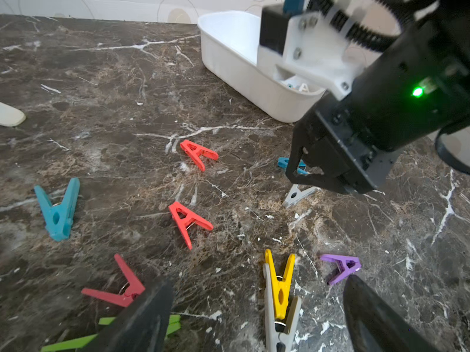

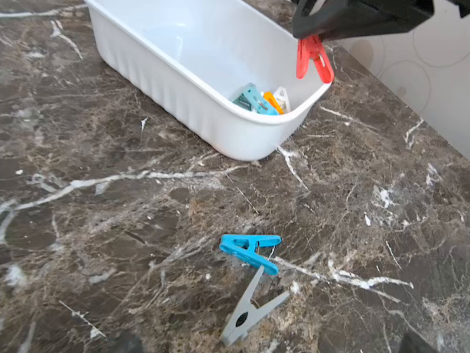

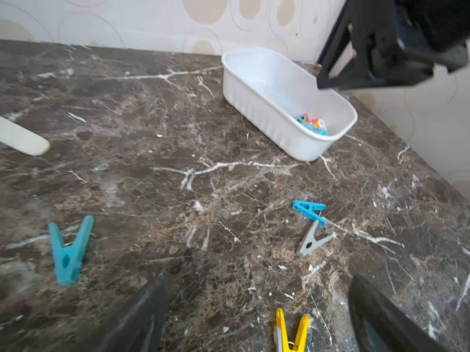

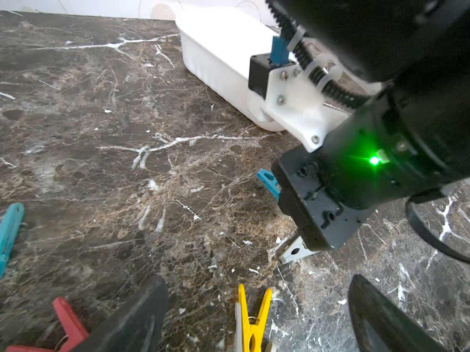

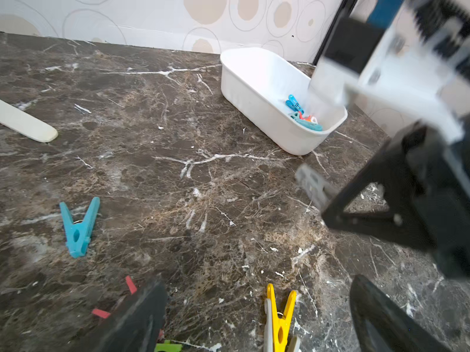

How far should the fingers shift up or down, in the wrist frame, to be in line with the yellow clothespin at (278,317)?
down 12.5cm

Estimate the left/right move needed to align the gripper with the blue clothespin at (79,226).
left 16.6cm

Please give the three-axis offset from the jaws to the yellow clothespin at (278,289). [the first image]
right 2.1cm / down 8.4cm / forward 5.7cm

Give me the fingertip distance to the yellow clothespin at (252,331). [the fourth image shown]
9.5cm

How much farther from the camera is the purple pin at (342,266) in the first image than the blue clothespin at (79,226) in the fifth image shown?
3.3cm

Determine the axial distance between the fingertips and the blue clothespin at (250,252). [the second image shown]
11.7cm

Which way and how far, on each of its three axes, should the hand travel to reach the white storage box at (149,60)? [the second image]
left 10.5cm / up 6.3cm / forward 21.2cm

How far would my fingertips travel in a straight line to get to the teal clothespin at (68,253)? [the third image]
17.5cm

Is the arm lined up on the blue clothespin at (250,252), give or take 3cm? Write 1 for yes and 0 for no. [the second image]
0

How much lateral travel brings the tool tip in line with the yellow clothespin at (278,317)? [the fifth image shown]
right 2.3cm

